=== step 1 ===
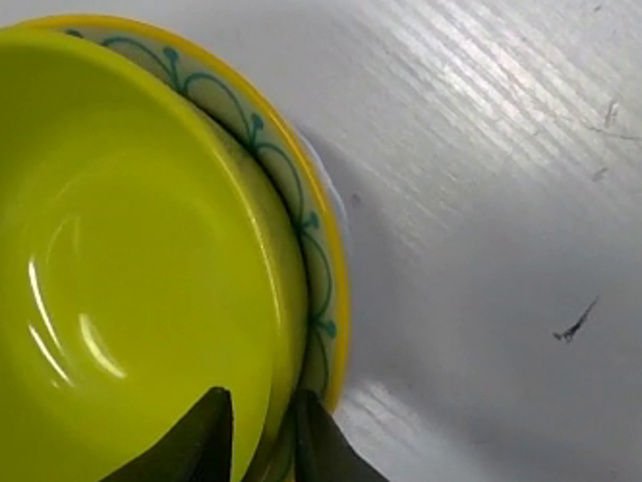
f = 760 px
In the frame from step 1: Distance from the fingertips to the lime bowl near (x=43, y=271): 7.8 centimetres.
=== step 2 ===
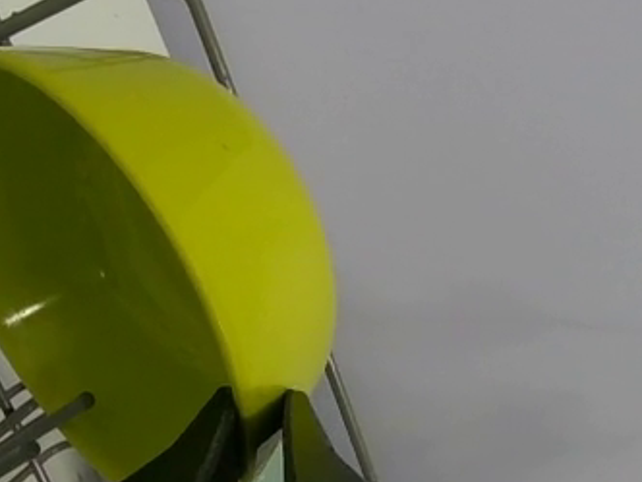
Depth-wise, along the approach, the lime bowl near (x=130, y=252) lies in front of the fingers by 6.1 centimetres.
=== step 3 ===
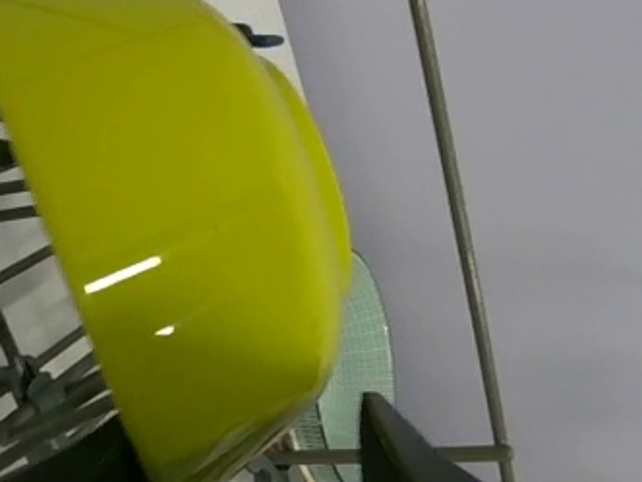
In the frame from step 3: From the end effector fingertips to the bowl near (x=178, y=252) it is 5.0 centimetres.
